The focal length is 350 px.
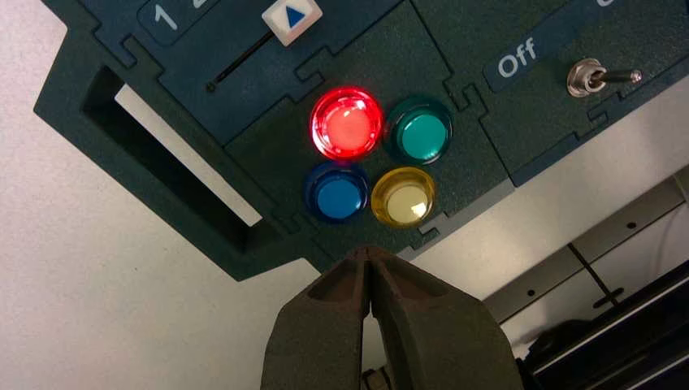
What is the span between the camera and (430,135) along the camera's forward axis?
0.509 feet

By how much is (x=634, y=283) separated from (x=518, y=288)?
157mm

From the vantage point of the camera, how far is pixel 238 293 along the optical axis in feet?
0.985

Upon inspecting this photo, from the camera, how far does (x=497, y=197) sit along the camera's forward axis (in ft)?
0.602

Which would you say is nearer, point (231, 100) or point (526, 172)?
point (231, 100)

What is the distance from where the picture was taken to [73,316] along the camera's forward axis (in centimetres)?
29.1

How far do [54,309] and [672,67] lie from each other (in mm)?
437

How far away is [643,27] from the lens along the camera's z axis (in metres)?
0.154

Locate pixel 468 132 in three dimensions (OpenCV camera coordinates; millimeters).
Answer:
(59, -31, 166)

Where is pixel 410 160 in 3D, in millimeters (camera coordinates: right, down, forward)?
(31, -17, 162)

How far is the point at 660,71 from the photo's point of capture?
0.537 feet

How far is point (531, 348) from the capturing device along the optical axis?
0.476m

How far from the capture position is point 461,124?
0.536ft

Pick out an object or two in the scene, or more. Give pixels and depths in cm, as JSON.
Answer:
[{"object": "slider cap", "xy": [291, 16], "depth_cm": 12.4}, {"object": "toggle switch", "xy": [597, 77], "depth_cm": 15.3}]

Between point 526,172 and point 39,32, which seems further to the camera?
point 39,32

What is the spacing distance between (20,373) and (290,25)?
39.3cm

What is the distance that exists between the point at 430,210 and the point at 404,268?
0.087 m

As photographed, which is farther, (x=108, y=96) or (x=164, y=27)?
(x=108, y=96)
